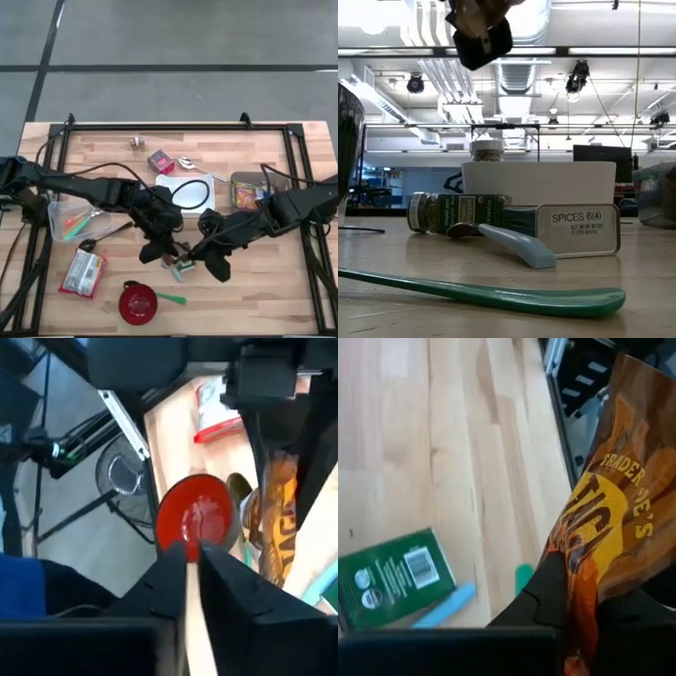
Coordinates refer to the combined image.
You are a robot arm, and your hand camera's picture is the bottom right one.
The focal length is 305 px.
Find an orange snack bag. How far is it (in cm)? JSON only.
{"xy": [659, 498], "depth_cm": 7.2}
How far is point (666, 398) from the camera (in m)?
0.076
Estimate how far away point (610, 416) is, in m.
0.101
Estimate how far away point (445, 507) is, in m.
0.302
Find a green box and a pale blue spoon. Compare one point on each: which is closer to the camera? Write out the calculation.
Green box: at (386, 577), depth ≈ 22.5 cm
Pale blue spoon: at (444, 606), depth ≈ 25.6 cm
Depths: 22.5 < 25.6
Answer: green box
